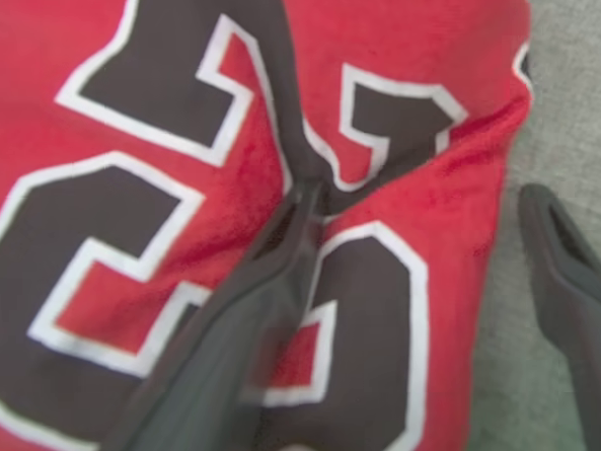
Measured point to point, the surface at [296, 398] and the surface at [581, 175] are 6.5 cm apart.
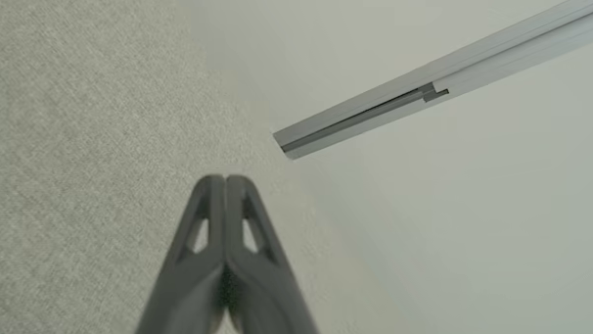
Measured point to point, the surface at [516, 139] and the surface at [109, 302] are 69.9 cm apart.
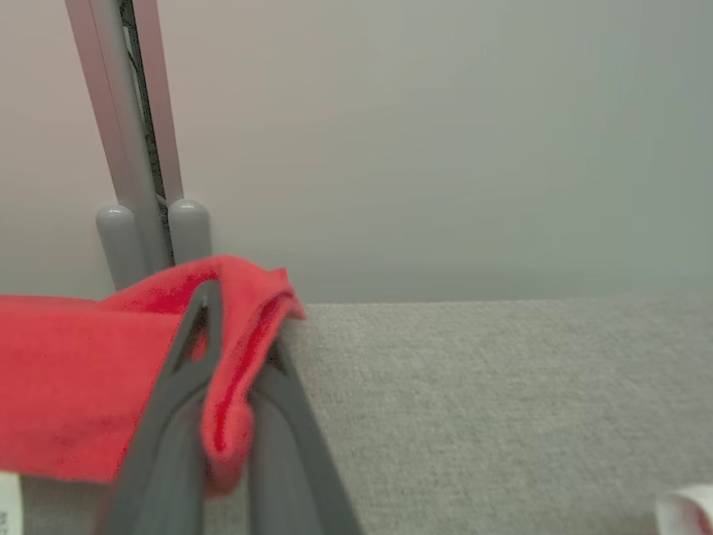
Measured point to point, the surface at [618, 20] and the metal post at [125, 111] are 38.6 cm apart.
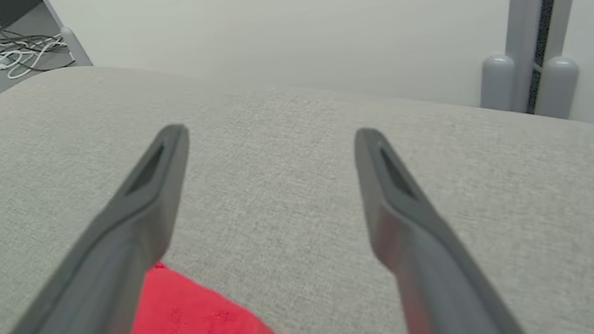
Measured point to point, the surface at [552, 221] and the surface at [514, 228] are 2.2 cm apart.
